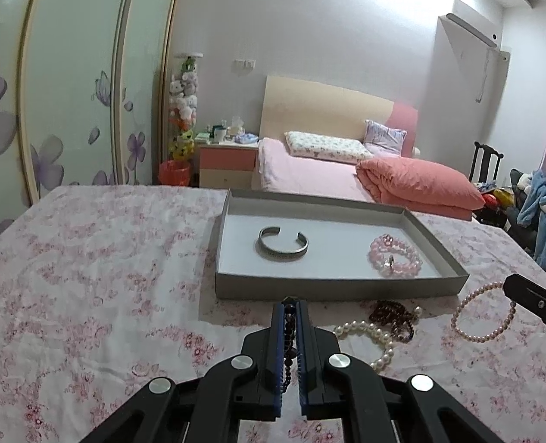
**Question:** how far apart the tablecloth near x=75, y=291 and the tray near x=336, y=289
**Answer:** 28.5 cm

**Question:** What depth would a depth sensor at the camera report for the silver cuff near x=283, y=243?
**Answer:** 35.7 cm

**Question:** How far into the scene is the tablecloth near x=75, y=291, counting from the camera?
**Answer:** 22.5 cm

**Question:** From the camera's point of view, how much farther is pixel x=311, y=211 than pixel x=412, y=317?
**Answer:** 18.4 cm

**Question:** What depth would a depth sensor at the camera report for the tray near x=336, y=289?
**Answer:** 25.9 cm

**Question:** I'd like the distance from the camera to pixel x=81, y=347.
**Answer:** 17.1 cm

